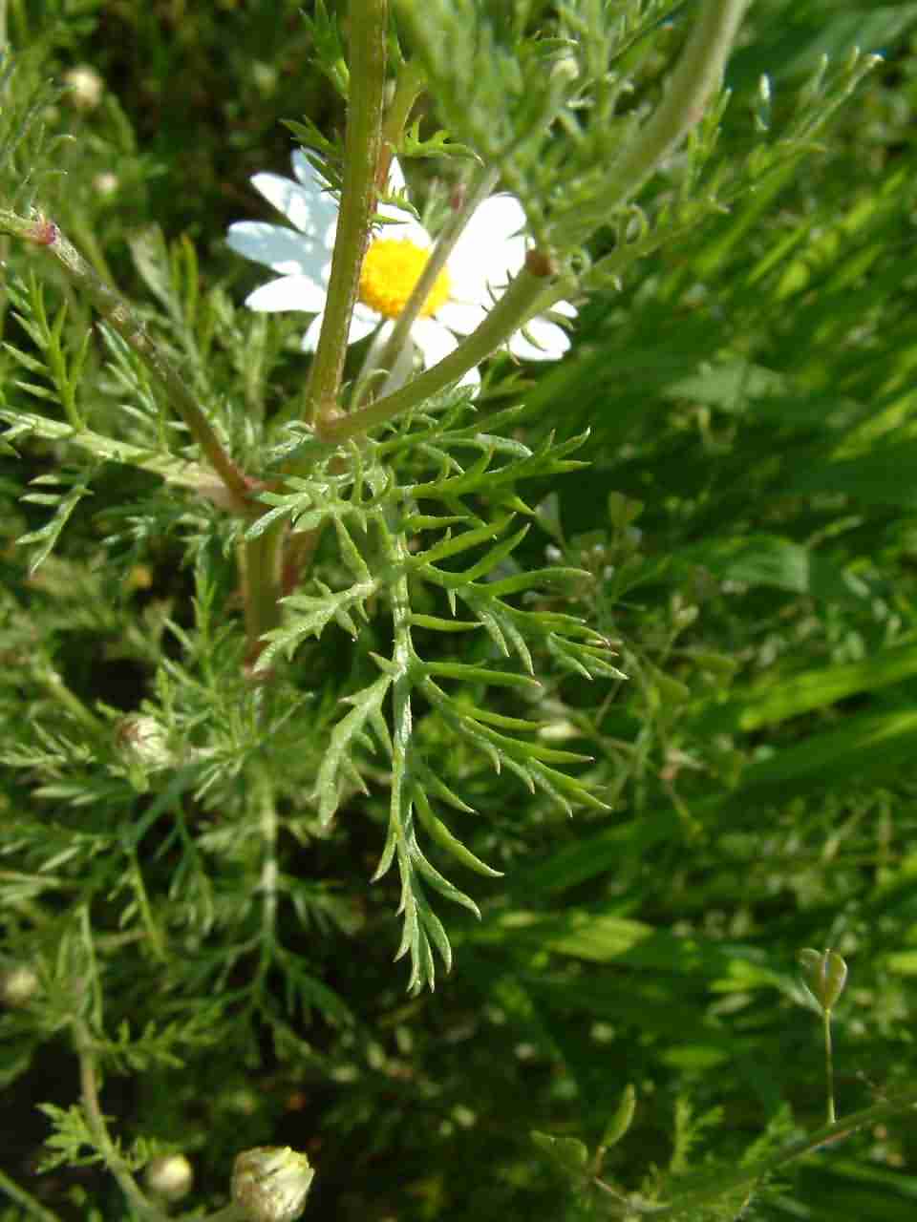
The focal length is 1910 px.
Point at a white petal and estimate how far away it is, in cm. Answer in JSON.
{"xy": [279, 249], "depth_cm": 16.3}
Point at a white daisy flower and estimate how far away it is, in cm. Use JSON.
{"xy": [393, 269], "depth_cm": 16.4}
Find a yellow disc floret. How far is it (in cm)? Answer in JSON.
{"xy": [397, 278], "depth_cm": 16.4}
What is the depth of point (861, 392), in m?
0.22
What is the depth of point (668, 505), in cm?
21.5
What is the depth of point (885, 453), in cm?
20.7
